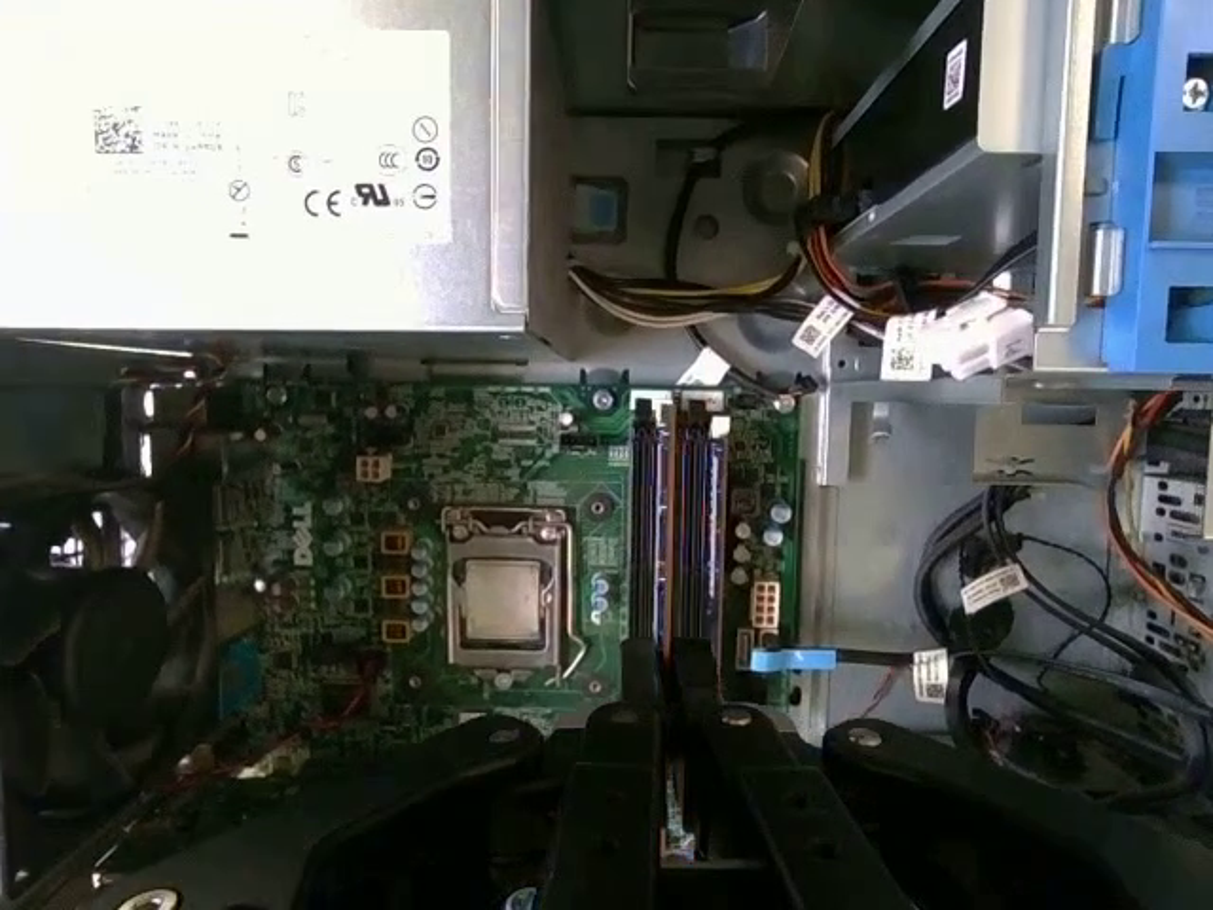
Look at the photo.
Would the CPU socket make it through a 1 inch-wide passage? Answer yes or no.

No.

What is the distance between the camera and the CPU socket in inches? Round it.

Around 12 inches.

